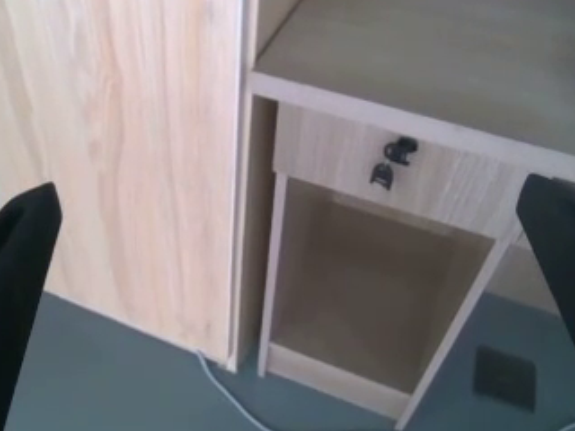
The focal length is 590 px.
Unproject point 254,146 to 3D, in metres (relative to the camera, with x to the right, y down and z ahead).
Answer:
(-0.040, -0.079, 0.690)

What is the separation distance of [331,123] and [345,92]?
0.041 m

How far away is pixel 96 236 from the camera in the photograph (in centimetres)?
88.1

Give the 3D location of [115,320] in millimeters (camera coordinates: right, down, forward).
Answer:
(-329, 203, 1105)

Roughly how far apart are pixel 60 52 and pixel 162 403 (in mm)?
631

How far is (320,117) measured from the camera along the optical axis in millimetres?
622

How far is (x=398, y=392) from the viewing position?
3.204 feet

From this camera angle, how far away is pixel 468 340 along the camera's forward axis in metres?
1.162

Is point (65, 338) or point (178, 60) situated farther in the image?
point (65, 338)

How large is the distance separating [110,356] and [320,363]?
1.265 ft

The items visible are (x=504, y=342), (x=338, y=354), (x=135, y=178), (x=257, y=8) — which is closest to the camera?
(x=257, y=8)

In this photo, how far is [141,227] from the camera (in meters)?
0.829

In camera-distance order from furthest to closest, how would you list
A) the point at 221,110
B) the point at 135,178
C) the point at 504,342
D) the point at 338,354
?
the point at 504,342, the point at 338,354, the point at 135,178, the point at 221,110

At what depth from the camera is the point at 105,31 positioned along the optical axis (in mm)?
623

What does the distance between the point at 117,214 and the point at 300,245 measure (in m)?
0.303

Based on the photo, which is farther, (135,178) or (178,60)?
(135,178)

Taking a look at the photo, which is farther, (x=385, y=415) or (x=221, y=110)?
(x=385, y=415)

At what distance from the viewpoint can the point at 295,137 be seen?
64.9 centimetres

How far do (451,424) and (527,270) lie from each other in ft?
1.080

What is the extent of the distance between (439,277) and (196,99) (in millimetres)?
643

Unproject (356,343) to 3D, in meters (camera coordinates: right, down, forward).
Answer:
(0.115, 0.220, 1.017)

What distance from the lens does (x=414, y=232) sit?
1172 millimetres

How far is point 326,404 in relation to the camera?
1054 millimetres
